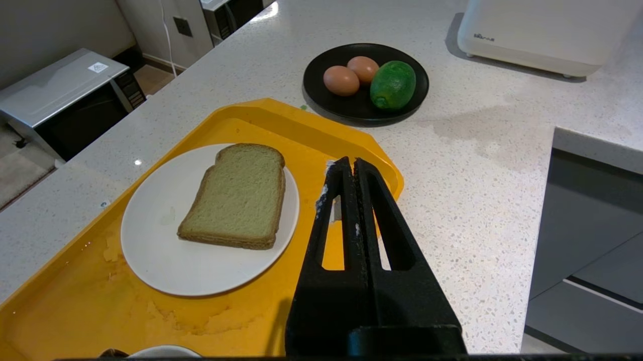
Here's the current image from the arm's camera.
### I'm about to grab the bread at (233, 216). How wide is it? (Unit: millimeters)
104 mm.

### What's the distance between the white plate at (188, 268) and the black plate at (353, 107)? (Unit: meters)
0.328 m.

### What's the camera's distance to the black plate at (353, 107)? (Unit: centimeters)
50.8 cm.

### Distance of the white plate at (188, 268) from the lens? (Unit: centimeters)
34.8 cm.

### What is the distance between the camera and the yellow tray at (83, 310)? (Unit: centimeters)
33.3 cm.

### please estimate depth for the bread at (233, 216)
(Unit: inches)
14.6 in.

